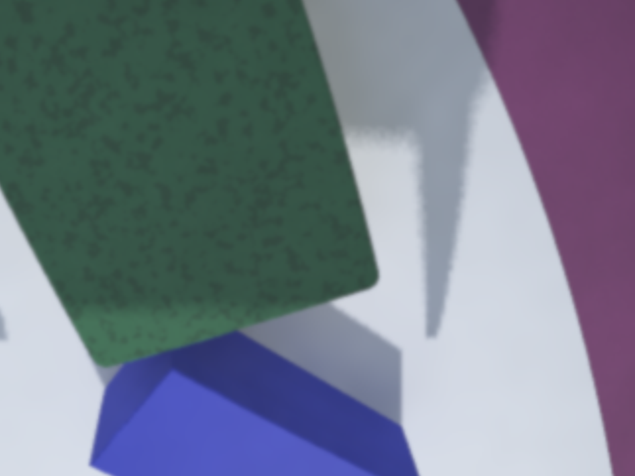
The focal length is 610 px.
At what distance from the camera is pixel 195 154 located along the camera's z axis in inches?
3.69

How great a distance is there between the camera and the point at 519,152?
0.130 metres

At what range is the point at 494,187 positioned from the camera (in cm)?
13.3

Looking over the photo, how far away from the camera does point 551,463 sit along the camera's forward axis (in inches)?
7.03

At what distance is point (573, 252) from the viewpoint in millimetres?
145

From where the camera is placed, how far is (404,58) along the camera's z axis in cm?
11.7

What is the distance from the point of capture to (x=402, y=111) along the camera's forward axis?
0.399 ft
